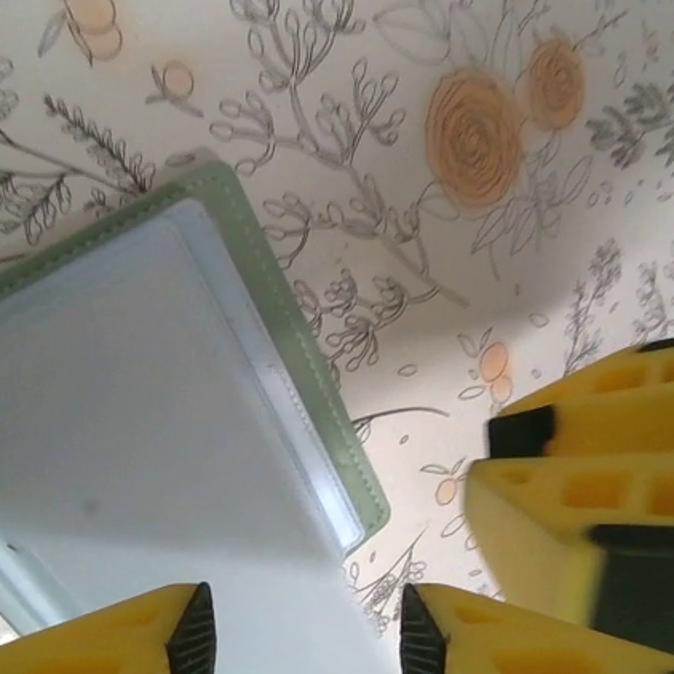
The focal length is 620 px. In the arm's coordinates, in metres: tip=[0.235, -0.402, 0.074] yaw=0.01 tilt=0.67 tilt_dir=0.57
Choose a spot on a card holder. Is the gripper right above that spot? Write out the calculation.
Card holder: at (179, 400)
Spot straight below the gripper: (177, 521)
Offset right in the picture ≈ 0.001 m
Offset up in the picture ≈ 0.026 m
Picture right, in the arm's axes = (cos(yaw), sin(yaw)) = (cos(0.01), sin(0.01)) = (1.000, 0.010)
Picture up, in the arm's axes = (-sin(yaw), cos(yaw)) = (-0.010, 1.000)
Move = offset right × picture right + offset up × picture up = 0.001 × (1.000, 0.010) + 0.026 × (-0.010, 1.000) = (0.001, 0.026) m
Goal = tip + move = (0.235, -0.402) + (0.001, 0.026) = (0.236, -0.376) m
Length of the move = √(0.001² + 0.026²) = 0.026 m
Lined up (within 0.02 m)? 0.026 ≥ 0.02, so no
